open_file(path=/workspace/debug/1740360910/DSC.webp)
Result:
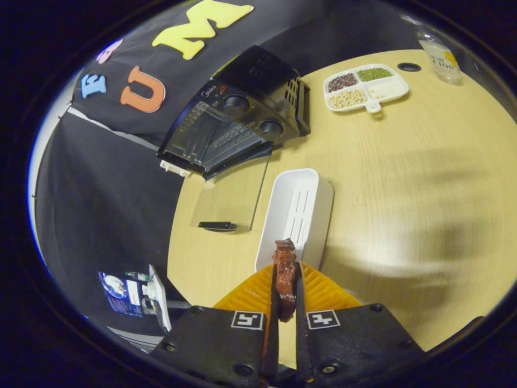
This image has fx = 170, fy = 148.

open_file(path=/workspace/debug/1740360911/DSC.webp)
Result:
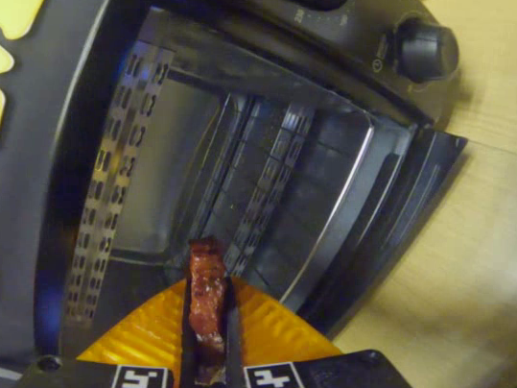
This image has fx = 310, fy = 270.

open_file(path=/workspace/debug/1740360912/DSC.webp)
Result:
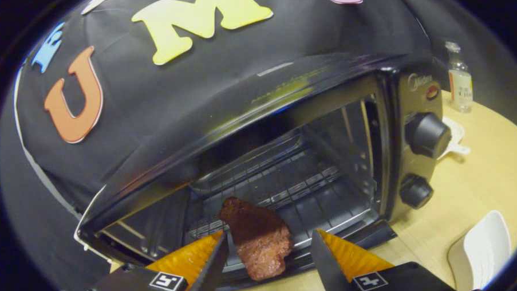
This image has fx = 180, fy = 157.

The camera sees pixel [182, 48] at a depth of 41.9 centimetres.
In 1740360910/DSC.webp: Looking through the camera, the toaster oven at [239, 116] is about 24.0 centimetres away.
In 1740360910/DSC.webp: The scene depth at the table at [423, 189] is 12.6 centimetres.
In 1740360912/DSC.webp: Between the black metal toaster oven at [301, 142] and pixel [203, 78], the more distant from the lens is pixel [203, 78].
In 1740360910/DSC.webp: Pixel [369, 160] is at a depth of 19.3 centimetres.
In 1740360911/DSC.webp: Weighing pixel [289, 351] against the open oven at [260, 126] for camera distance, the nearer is pixel [289, 351].
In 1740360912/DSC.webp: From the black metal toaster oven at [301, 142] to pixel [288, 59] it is 32.2 centimetres.
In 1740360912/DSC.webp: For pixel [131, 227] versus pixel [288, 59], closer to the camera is pixel [131, 227].
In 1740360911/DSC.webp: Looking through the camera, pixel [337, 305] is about 18.4 centimetres away.
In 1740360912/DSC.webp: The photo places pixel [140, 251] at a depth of 13.5 centimetres.
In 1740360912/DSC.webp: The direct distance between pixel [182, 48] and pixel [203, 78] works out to 13.1 centimetres.
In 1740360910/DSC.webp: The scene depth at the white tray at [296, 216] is 23.6 centimetres.
